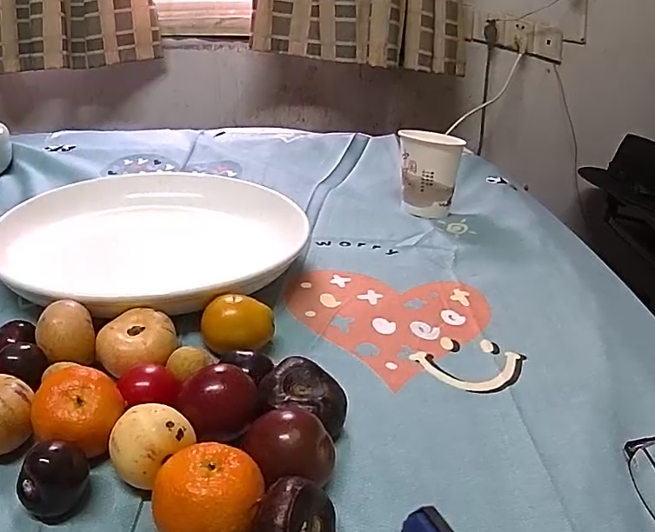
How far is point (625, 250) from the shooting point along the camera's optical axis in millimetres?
1210

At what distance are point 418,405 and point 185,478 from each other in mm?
153

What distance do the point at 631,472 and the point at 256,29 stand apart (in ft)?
3.437

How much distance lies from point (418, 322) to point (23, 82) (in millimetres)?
1210

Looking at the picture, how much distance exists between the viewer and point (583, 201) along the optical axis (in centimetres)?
139.1

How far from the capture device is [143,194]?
0.498m

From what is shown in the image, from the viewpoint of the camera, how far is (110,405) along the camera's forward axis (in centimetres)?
22.2

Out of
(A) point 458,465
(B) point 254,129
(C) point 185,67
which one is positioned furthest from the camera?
(C) point 185,67

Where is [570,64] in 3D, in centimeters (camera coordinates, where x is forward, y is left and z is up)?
(125.0, -66.9, 54.3)

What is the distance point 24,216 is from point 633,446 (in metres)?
0.496

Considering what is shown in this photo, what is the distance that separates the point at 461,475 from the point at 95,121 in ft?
4.043

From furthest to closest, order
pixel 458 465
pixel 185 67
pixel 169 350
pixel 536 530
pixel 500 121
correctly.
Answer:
pixel 500 121 → pixel 185 67 → pixel 169 350 → pixel 458 465 → pixel 536 530

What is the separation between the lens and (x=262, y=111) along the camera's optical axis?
1.248 metres

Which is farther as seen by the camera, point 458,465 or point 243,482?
point 458,465

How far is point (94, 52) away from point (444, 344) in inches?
40.30

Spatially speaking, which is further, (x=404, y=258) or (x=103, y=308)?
(x=404, y=258)

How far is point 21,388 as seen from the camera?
0.222 metres

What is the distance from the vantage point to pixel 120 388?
0.246 meters

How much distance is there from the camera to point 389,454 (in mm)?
257

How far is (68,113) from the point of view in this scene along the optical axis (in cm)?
118.5

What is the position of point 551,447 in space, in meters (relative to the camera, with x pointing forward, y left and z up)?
(0.270, -0.131, -0.092)

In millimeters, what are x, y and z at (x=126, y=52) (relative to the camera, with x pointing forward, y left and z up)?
(1080, 414, 497)

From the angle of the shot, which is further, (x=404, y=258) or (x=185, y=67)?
(x=185, y=67)
